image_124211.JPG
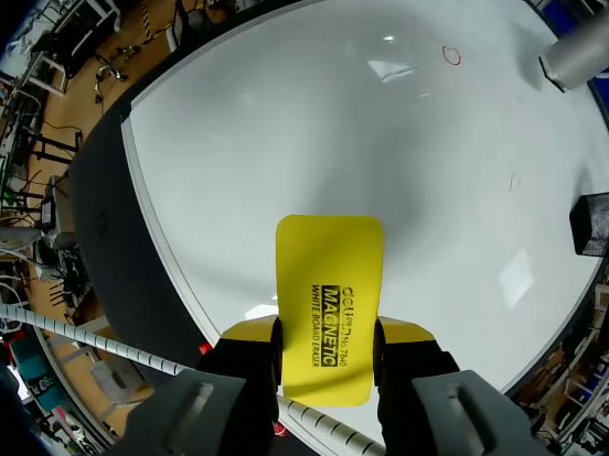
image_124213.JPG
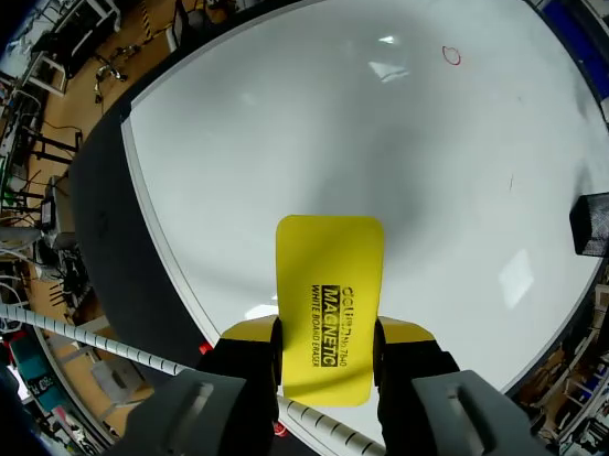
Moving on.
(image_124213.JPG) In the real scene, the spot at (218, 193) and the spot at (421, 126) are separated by 19.2 cm, point to point.
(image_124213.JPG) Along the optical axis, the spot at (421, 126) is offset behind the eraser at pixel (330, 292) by 8.2 cm.
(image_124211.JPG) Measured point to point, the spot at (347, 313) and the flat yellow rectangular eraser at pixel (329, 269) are 2.1 cm apart.
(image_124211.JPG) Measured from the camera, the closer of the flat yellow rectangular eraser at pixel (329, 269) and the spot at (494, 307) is the flat yellow rectangular eraser at pixel (329, 269).
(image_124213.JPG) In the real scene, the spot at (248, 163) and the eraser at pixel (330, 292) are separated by 13.9 cm, point to point.
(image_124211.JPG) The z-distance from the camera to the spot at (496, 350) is 17.1 cm.
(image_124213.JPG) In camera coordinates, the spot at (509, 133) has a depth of 16.6 cm.
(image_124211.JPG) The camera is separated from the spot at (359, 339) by 9.2 cm.
